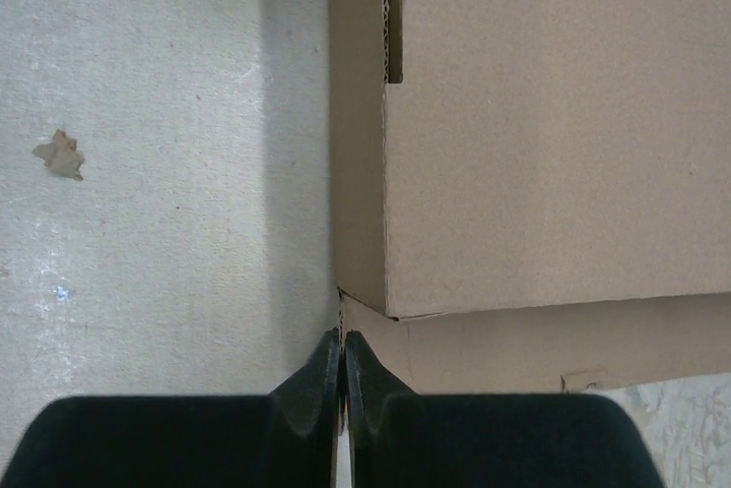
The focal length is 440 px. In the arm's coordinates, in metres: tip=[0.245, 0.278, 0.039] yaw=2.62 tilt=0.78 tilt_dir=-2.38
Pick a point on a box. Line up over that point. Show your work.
Box: pixel (551, 170)
Going straight down, the gripper lands at: (324, 310)
Error right in the picture ≈ 0.053 m
Error up in the picture ≈ 0.051 m
Picture right, in the arm's axes = (cos(yaw), sin(yaw)) = (cos(2.62), sin(2.62)) = (-0.867, 0.498)
Picture up, in the arm's axes = (-sin(yaw), cos(yaw)) = (-0.498, -0.867)
Move = error right × picture right + error up × picture up = 0.053 × (-0.867, 0.498) + 0.051 × (-0.498, -0.867) = (-0.071, -0.018) m
New position = tip + move = (0.245, 0.278) + (-0.071, -0.018) = (0.174, 0.260) m
Length of the move = √((-0.071)² + (-0.018)²) = 0.073 m
Lined up before moving (within 0.02 m)? 0.073 ≥ 0.02, so no
